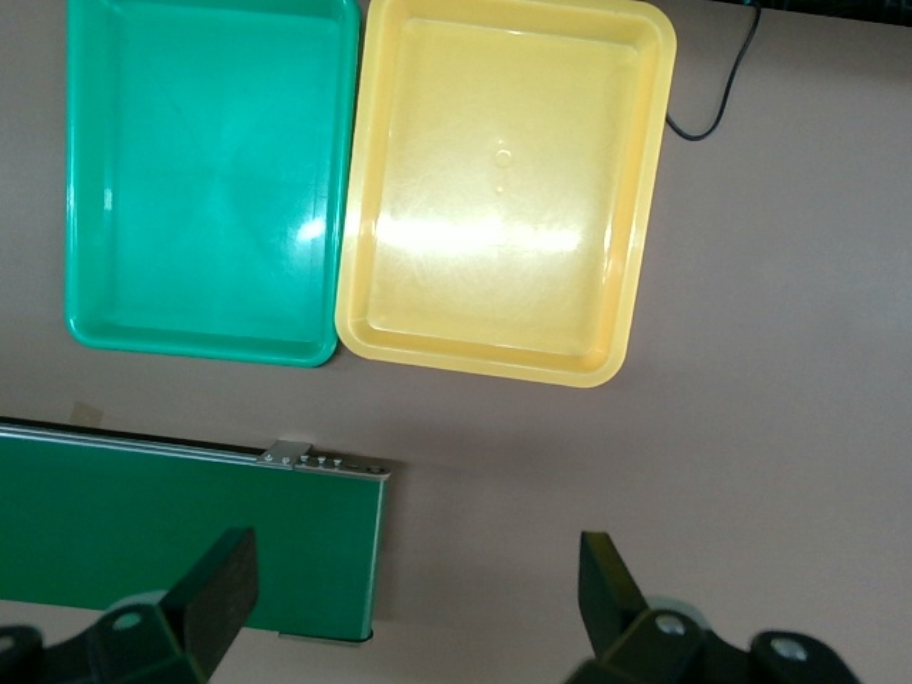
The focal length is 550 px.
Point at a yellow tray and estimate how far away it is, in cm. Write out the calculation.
Pixel: (510, 114)
Edge pixels: (353, 162), (650, 199)
Span in pixels = √((650 - 353)² + (199 - 162)²) = 299 px
Real span ≈ 26.1 cm
Distance from the camera = focal length · real span / span in pixels = 550 · 26.1 / 299 = 48.0 cm
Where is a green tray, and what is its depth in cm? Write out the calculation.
Pixel: (210, 106)
Edge pixels: (66, 179), (346, 183)
Span in pixels = √((346 - 66)² + (183 - 179)²) = 280 px
Real span ≈ 25.0 cm
Distance from the camera = focal length · real span / span in pixels = 550 · 25.0 / 280 = 49.1 cm
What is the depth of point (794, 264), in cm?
51.3
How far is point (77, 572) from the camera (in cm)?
48.0
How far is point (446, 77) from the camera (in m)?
0.497
